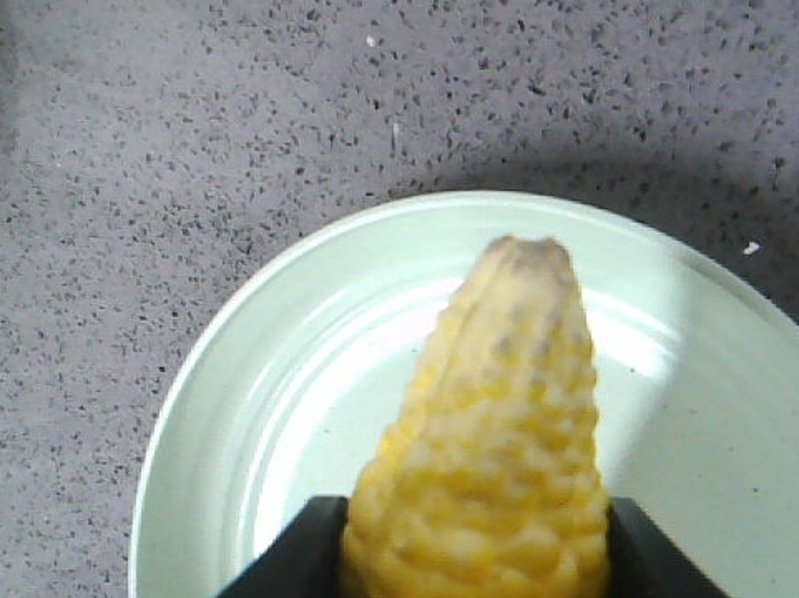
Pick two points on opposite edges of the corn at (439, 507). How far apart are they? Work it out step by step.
Real size ≈ 3.4 cm
Opposite edges: (350, 506), (605, 510)
Size in pixels = √((605 - 350)² + (510 - 506)²) = 255 px
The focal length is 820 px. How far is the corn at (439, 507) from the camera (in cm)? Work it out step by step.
Depth = focal length × real size / size in pixels = 820 × 3.4 / 255 = 10.9 cm
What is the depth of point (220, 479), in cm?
22.8
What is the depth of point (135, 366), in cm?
26.5
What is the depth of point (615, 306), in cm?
17.3
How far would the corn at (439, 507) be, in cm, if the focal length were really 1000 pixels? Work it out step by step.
Depth = focal length × real size / size in pixels = 1000 × 3.4 / 255 = 13.3 cm
